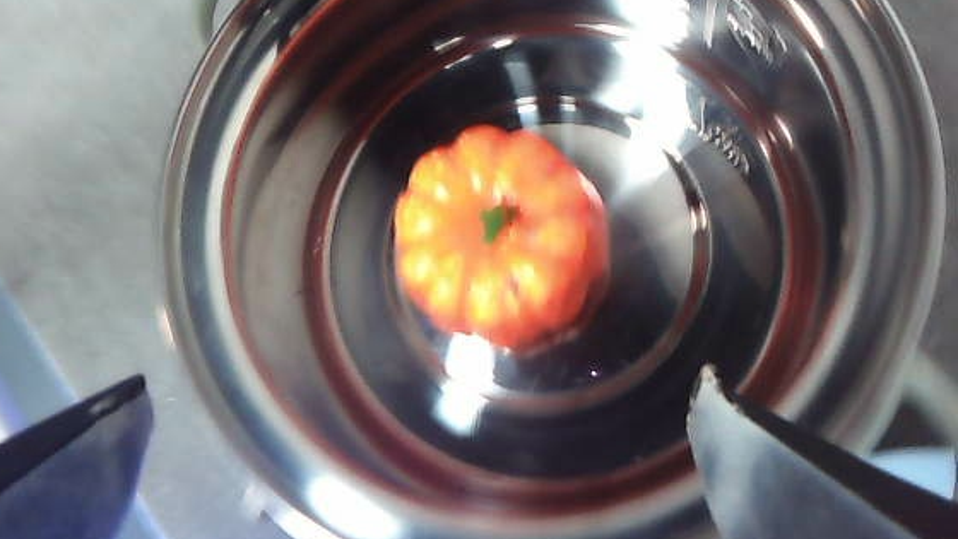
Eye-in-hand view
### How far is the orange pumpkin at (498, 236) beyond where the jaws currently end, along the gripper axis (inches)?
5.1 inches

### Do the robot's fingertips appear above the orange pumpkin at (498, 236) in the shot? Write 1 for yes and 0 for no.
0

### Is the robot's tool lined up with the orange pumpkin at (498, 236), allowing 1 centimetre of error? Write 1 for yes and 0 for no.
0

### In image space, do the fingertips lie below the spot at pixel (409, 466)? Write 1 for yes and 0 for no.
0

